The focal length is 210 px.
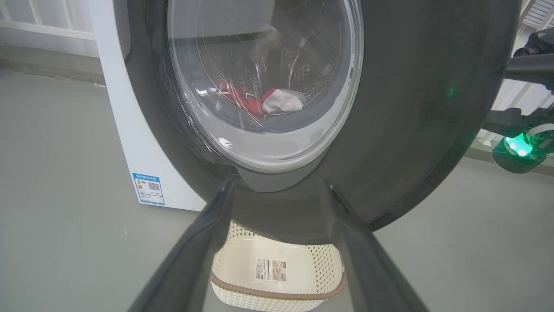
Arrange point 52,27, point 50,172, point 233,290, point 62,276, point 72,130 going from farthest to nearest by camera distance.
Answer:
point 52,27
point 72,130
point 50,172
point 62,276
point 233,290

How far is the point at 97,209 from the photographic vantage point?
1.986ft

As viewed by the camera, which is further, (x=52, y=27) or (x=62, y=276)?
(x=52, y=27)

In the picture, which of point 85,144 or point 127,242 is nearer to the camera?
point 127,242

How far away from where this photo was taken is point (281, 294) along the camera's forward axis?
1.244ft

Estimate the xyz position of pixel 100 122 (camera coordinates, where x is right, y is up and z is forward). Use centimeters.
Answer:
(-80.8, 21.5, 93.5)

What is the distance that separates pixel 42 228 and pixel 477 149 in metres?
2.186

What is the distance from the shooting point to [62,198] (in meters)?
0.608

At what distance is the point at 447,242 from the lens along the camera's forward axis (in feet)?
2.532

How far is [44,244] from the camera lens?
0.500 meters

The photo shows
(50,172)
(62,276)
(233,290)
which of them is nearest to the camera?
(233,290)

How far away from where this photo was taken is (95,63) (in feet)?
3.865

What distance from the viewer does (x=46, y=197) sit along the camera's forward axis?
599 millimetres

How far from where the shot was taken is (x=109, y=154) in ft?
2.597

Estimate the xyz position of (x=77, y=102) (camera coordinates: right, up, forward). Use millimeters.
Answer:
(-1022, 346, 1033)

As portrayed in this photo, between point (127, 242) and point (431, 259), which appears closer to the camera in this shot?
point (127, 242)

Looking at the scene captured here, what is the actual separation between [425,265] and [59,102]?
174.3 cm

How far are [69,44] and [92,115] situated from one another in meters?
0.637

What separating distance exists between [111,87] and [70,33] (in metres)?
1.218

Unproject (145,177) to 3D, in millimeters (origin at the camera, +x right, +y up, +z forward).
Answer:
(-351, -23, 554)

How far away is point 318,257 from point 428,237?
1.625ft

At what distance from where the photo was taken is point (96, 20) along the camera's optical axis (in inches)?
13.15

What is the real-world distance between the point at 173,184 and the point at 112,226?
21.4cm
